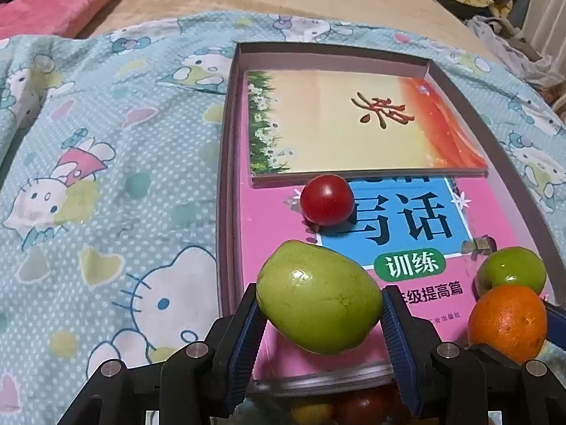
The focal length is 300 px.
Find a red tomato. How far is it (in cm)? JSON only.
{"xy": [326, 200], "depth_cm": 17.5}
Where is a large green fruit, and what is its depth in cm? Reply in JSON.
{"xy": [319, 303], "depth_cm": 9.4}
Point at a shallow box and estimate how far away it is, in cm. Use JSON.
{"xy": [227, 173], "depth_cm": 18.0}
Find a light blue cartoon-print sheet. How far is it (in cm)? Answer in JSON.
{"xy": [87, 192], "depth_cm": 16.7}
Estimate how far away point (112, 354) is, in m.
0.117
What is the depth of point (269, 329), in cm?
14.9
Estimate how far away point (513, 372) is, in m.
0.066
